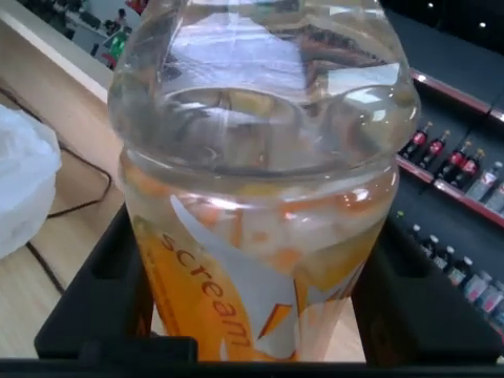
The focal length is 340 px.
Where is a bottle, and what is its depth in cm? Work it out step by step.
Location: (482, 185)
Edges: (472, 197), (501, 163)
Apparent size = √((501 - 472)² + (197 - 163)²) = 45 px
Actual size ≈ 18.6 cm
Depth = focal length × actual size / apparent size = 340 × 18.6 / 45 = 140.5 cm
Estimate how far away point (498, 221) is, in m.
1.469
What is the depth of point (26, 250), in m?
0.394
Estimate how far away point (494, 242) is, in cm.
162.3
